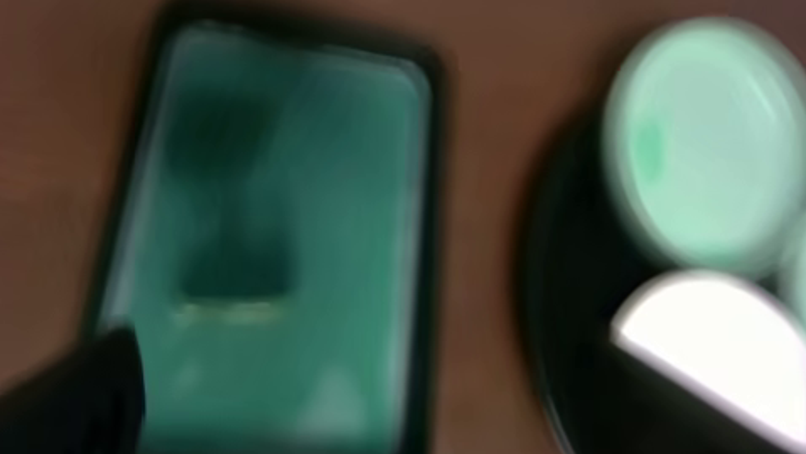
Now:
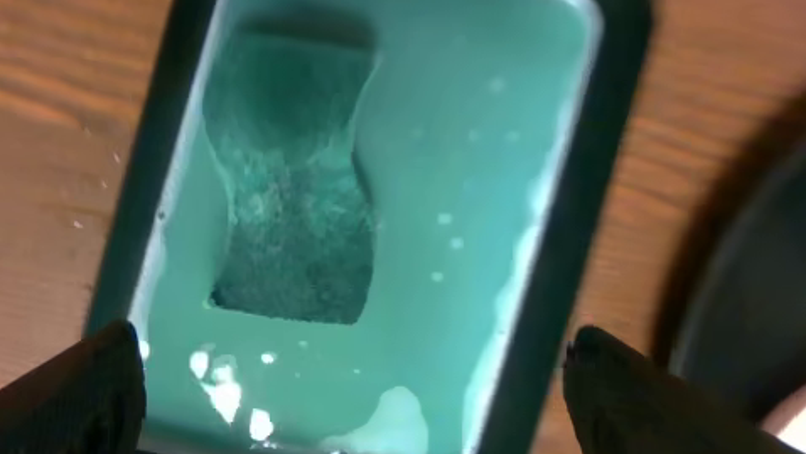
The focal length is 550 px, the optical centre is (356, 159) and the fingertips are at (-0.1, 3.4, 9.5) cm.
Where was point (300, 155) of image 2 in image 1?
[234, 184]
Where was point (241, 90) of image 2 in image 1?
[188, 143]
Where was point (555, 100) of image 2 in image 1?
[404, 137]
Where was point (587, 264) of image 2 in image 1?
[448, 252]
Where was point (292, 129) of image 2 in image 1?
[227, 167]
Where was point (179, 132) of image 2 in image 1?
[141, 186]
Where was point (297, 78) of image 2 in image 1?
[227, 131]
